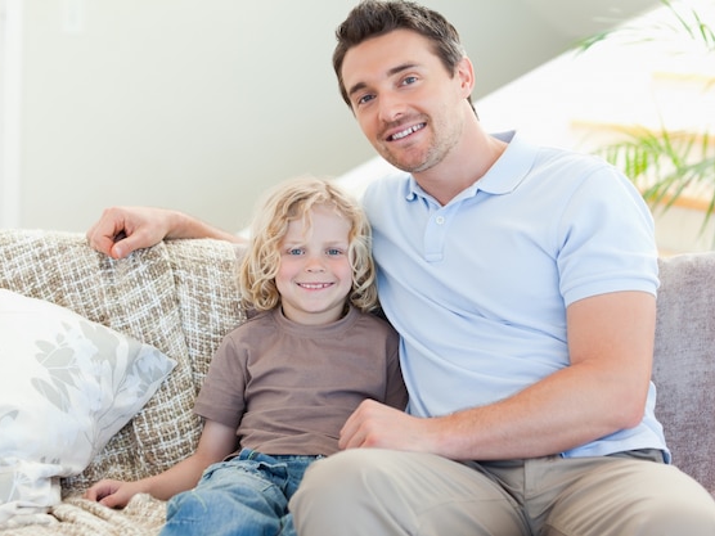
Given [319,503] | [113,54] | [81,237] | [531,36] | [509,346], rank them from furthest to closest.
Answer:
1. [531,36]
2. [113,54]
3. [81,237]
4. [509,346]
5. [319,503]

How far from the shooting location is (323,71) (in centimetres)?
440

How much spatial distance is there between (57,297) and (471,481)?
2.97ft

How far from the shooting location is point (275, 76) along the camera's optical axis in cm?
434

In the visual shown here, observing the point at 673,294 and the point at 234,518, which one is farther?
the point at 673,294

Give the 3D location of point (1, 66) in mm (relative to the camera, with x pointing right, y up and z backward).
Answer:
(-1252, 711, -3937)

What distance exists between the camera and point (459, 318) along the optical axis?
1882 mm

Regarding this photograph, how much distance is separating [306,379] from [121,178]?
236cm

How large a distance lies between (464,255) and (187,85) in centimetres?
253

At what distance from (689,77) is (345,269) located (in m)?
2.17

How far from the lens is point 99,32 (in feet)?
13.2

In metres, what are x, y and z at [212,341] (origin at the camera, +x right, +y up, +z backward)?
(-0.27, -0.14, -2.12)

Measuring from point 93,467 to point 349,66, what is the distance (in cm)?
88

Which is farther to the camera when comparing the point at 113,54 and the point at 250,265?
the point at 113,54

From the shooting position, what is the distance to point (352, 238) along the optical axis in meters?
2.00

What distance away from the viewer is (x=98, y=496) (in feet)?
6.39

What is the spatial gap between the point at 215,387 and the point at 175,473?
17 cm

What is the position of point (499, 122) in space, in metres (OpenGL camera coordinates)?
(0.46, 0.47, -3.65)

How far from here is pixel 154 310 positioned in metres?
2.11

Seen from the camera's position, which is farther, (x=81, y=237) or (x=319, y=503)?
(x=81, y=237)

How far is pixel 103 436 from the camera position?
2.03 m

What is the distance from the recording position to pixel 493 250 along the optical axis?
186cm

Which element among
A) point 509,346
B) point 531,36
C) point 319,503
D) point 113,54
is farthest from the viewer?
point 531,36
